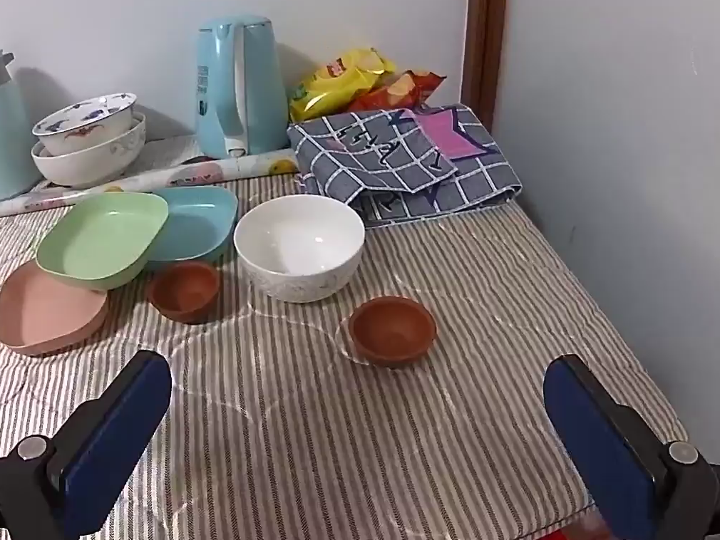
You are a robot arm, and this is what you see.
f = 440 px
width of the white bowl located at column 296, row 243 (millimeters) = 119
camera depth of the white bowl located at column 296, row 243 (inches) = 17.9
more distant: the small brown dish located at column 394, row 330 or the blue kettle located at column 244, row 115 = blue kettle
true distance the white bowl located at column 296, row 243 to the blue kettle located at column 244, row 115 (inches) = 9.3
